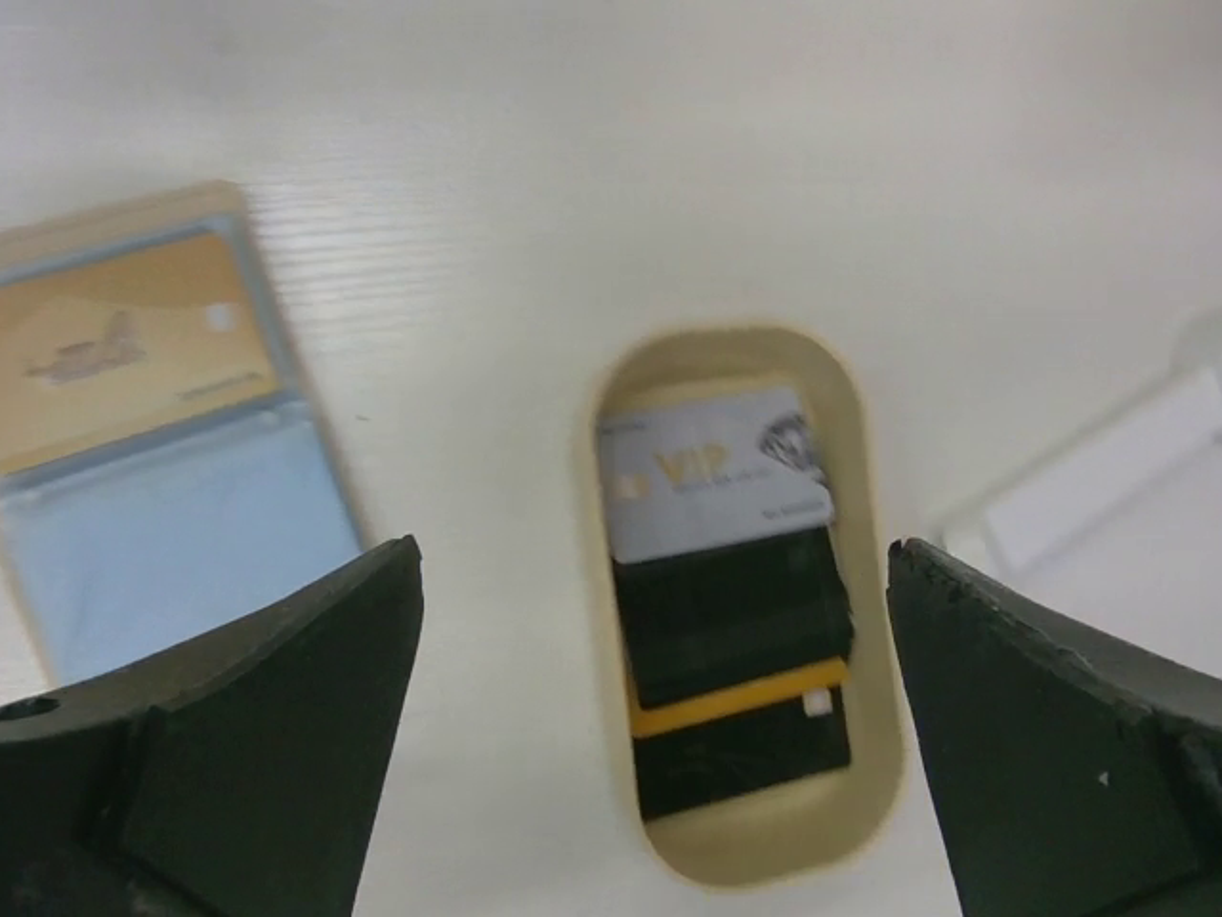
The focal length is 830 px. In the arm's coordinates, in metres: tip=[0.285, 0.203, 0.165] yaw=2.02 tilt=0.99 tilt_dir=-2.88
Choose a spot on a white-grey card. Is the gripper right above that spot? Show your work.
White-grey card: at (713, 463)
Spot straight below the gripper: (535, 540)
Error right in the image ≈ 0.064 m
Error up in the image ≈ 0.028 m
Image right, in the arm's axes = (cos(yaw), sin(yaw)) = (cos(2.02), sin(2.02)) = (-0.434, 0.901)
Image up, in the arm's axes = (-sin(yaw), cos(yaw)) = (-0.901, -0.434)
Move = error right · image right + error up · image up = 0.064 · (-0.434, 0.901) + 0.028 · (-0.901, -0.434) = (-0.053, 0.046) m
New position = tip + move = (0.285, 0.203) + (-0.053, 0.046) = (0.232, 0.249) m
Distance to move = √((-0.053)² + 0.046²) = 0.070 m
Lined up (within 0.02 m)? 0.070 ≥ 0.02, so no
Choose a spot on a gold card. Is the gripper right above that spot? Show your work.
Gold card: at (94, 352)
Spot straight below the gripper: (535, 540)
Error right in the image ≈ -0.140 m
Error up in the image ≈ 0.059 m
Image right, in the arm's axes = (cos(yaw), sin(yaw)) = (cos(2.02), sin(2.02)) = (-0.434, 0.901)
Image up, in the arm's axes = (-sin(yaw), cos(yaw)) = (-0.901, -0.434)
Move = error right · image right + error up · image up = -0.140 · (-0.434, 0.901) + 0.059 · (-0.901, -0.434) = (0.008, -0.152) m
New position = tip + move = (0.285, 0.203) + (0.008, -0.152) = (0.293, 0.051) m
Distance to move = √(0.008² + (-0.152)²) = 0.152 m
Lined up (within 0.02 m)? 0.152 ≥ 0.02, so no
